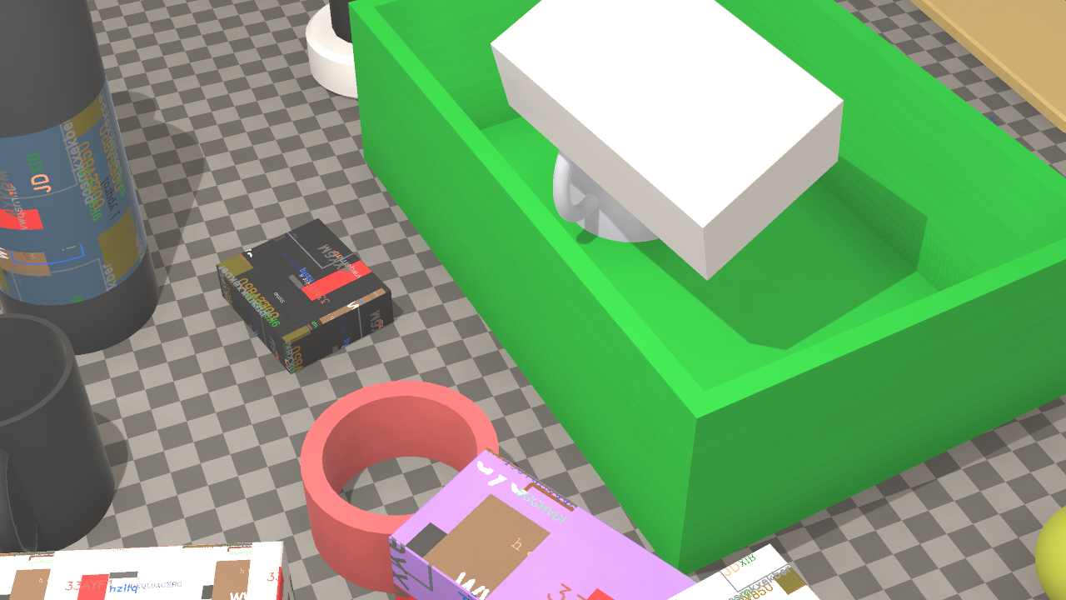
[request] Could you estimate how much farther point (919, 57) is from the camera than point (780, 86) (cm)? Digits only.
[reply] 30.9
[request] Could you estimate how much farther the box at (305, 294) is from the camera than point (856, 414) (cm)? Digits only.
[reply] 12.2
[request] Could you estimate how much farther point (290, 23) is from the camera than point (736, 161) (cm)? Digits only.
[reply] 35.3
[request] Could you estimate how much farther point (76, 236) is from the camera than point (519, 491) (cm)? Digits only.
[reply] 12.4
[request] Point (780, 86) from point (519, 491), distance (cm)? Digits only.
[reply] 24.9
[request] How far from the box at (305, 294) is point (76, 236) (cm)? Digits only.
[reply] 12.9
